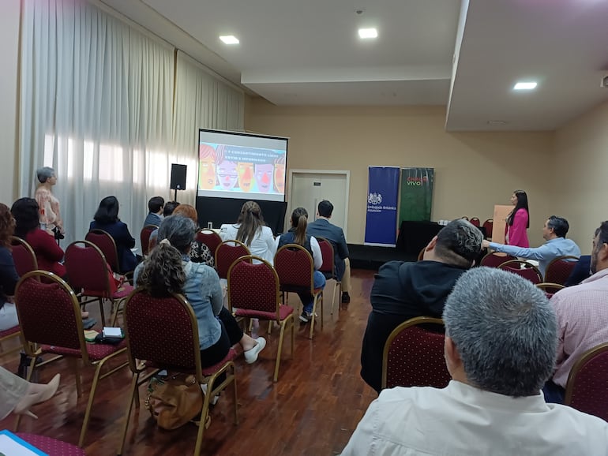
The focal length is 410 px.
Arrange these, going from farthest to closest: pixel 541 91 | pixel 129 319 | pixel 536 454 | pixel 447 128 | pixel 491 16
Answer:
pixel 447 128 → pixel 541 91 → pixel 491 16 → pixel 129 319 → pixel 536 454

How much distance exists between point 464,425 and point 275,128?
10.2 metres

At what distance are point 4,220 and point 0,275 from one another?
347 millimetres

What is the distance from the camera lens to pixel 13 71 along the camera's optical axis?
4.79 m

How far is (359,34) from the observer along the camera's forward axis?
19.8ft

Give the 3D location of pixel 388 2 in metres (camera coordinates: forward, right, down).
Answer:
(5.09, 1.05, -2.78)

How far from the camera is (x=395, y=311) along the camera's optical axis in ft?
5.22

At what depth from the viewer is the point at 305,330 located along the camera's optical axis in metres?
4.07

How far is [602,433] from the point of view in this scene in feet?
2.45

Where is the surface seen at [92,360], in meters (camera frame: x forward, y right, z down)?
(2.13, -1.09, 0.69)

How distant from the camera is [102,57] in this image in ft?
19.5

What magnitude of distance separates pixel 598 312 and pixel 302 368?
6.86 feet

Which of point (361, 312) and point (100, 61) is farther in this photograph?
point (100, 61)

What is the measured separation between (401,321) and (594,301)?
0.75 meters

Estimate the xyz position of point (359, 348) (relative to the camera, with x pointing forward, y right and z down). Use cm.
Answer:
(371, 50, 108)

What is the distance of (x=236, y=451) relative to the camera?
2.08 metres

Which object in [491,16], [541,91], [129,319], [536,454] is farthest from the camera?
[541,91]

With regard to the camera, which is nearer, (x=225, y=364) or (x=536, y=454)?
(x=536, y=454)

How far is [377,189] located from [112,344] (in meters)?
8.08

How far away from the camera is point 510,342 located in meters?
0.75

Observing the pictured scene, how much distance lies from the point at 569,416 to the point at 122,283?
3.95 meters

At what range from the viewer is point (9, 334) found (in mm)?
2461
